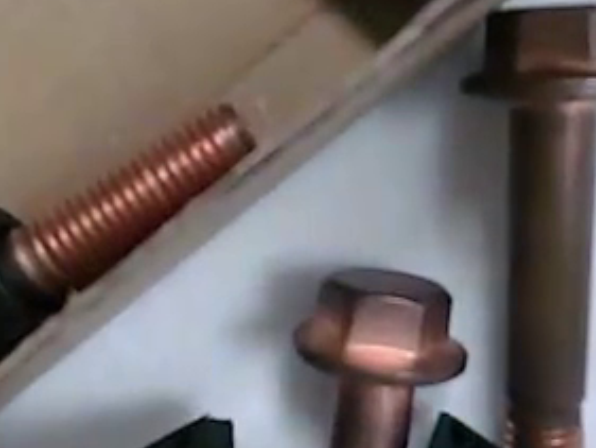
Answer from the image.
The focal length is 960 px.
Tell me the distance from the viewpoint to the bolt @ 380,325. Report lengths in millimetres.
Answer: 110
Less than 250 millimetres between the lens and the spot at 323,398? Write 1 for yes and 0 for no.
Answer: 1
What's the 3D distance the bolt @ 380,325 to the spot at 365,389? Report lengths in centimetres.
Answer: 0.9
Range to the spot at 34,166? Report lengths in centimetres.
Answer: 12.7
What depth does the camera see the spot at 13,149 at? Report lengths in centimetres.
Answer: 12.8
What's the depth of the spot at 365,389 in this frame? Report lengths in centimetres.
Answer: 11.5
